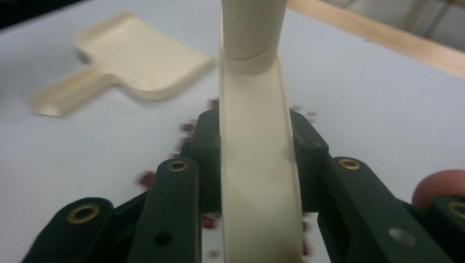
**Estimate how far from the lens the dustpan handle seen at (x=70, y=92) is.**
247 mm.

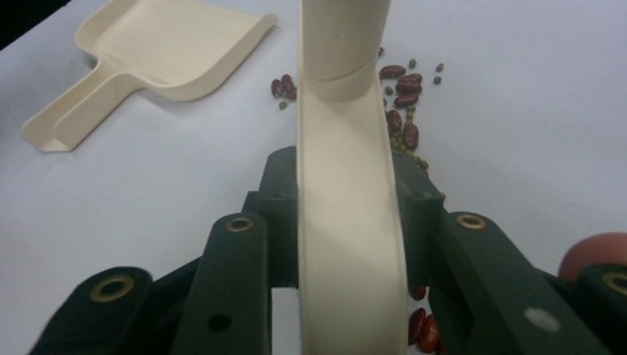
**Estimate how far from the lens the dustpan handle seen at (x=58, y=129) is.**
225 mm.

